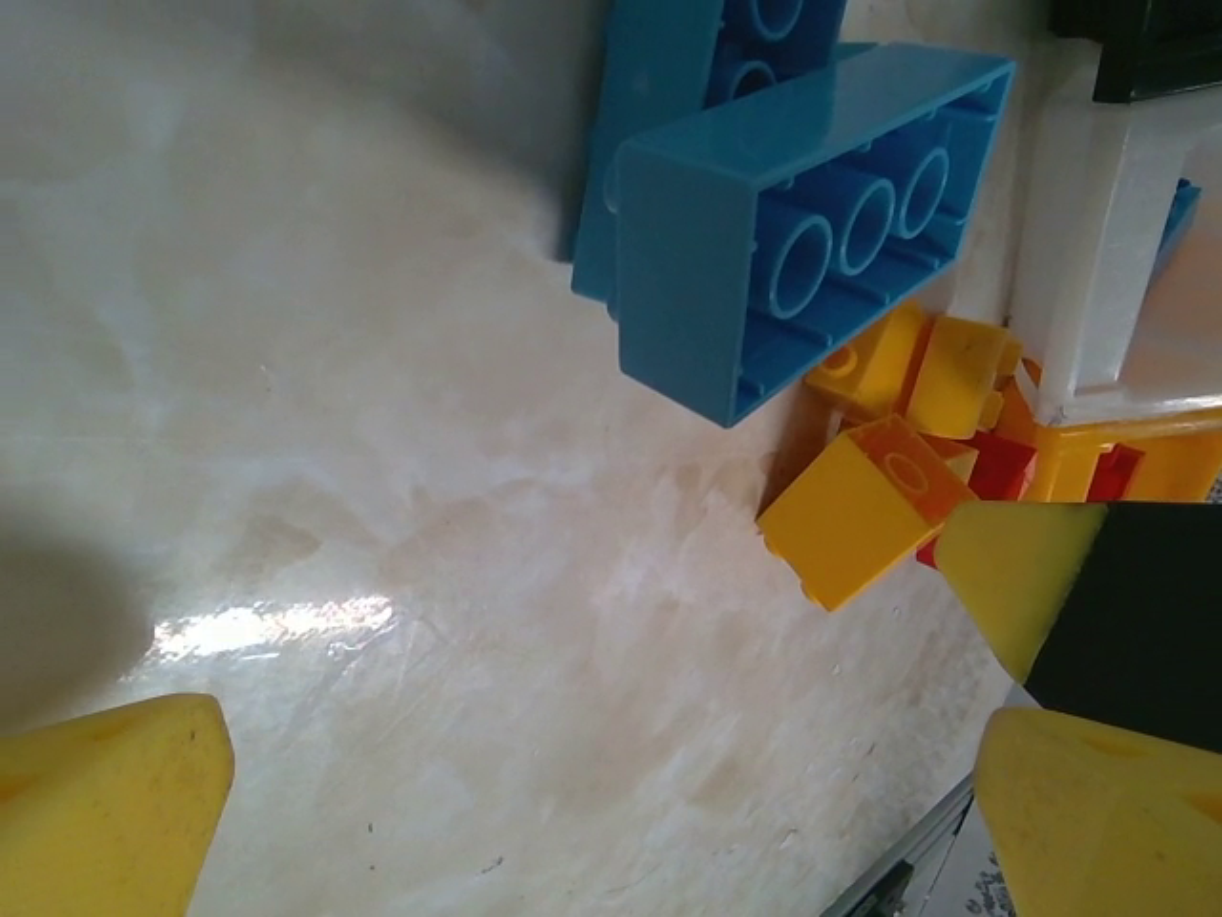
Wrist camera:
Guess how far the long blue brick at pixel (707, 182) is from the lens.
Approximately 7.8 centimeters.
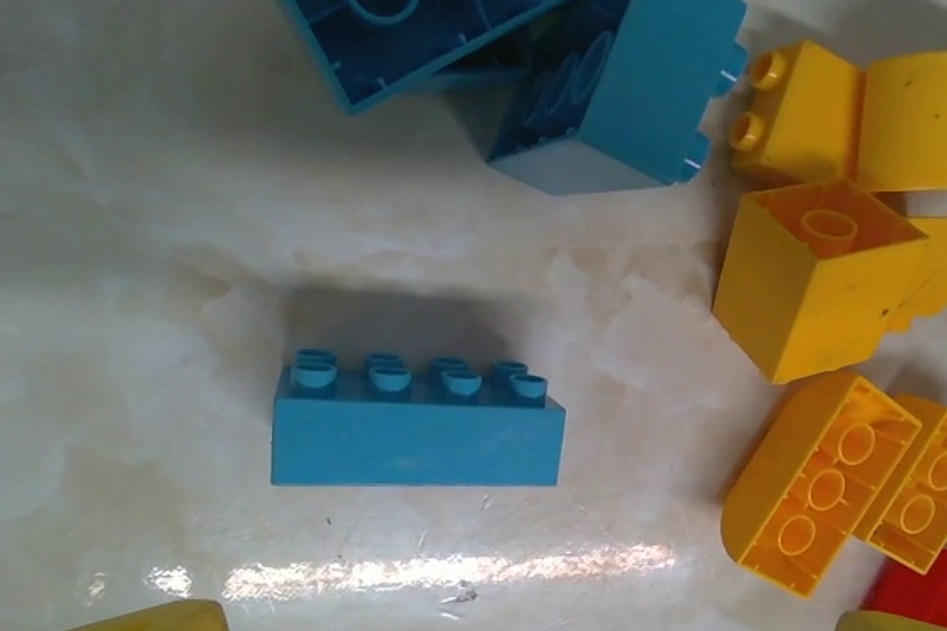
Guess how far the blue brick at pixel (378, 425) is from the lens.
Approximately 13.9 centimeters.
